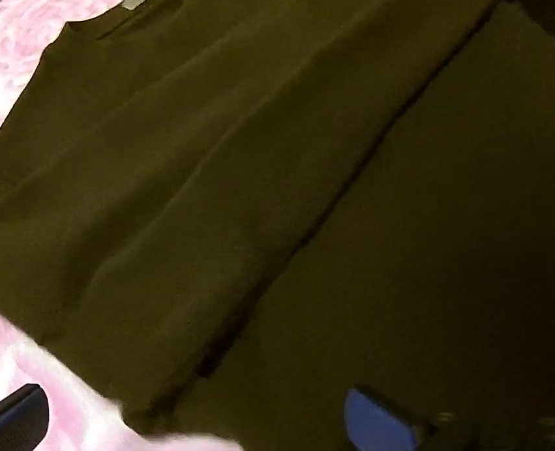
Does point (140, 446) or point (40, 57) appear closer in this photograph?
point (140, 446)

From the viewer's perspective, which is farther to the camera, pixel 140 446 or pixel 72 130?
pixel 72 130

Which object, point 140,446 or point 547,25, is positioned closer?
point 140,446

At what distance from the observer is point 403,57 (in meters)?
0.286

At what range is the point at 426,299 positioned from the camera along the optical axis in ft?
0.745

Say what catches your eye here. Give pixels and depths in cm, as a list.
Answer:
- dark olive T-shirt (207, 150): 27.0 cm

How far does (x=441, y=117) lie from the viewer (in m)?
0.271

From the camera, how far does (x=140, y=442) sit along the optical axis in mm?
212

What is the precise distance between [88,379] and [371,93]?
22.1 centimetres

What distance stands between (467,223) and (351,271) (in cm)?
6.9

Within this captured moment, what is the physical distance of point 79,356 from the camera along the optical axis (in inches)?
8.82

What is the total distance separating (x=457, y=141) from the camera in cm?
26.3

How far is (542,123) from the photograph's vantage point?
0.267m

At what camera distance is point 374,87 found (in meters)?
0.276

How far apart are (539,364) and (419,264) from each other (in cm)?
8.0

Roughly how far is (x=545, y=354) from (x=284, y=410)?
13.5cm

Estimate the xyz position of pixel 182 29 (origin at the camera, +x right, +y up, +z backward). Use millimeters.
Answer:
(-61, 138, -314)

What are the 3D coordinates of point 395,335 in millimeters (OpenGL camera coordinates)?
(57, -50, -221)
